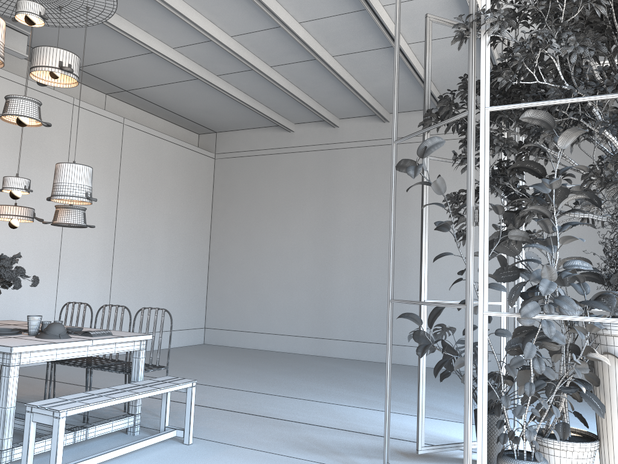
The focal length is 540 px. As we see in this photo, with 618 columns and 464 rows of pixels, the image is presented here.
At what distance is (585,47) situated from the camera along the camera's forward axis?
3.03 metres

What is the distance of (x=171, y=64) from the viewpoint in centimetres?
770

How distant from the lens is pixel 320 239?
9809 mm

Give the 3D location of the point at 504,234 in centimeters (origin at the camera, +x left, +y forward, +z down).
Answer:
(-135, 369, 1)

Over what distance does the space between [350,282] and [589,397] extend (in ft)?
20.6

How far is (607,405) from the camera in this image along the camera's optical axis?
3.24 metres

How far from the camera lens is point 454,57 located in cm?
710

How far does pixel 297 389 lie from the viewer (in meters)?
6.38

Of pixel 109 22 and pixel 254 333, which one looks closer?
pixel 109 22

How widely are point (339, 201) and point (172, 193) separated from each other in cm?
308

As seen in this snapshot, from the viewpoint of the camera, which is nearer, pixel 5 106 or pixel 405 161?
pixel 405 161

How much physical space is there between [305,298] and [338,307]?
0.68 m

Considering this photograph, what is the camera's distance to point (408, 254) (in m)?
9.05

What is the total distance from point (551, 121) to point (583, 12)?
90 centimetres

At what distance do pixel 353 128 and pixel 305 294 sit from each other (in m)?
3.16

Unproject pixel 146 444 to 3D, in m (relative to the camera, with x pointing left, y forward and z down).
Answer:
(1.16, 3.83, 1.52)

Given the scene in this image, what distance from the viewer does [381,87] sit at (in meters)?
8.25

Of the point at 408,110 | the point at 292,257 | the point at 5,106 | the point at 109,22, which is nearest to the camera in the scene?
the point at 5,106

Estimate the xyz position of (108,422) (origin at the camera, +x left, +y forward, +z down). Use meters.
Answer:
(1.50, 4.02, 1.43)

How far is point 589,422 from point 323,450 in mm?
2984

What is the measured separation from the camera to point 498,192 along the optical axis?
338cm

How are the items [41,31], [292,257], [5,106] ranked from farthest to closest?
[292,257] → [41,31] → [5,106]

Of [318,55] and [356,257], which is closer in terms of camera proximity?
[318,55]
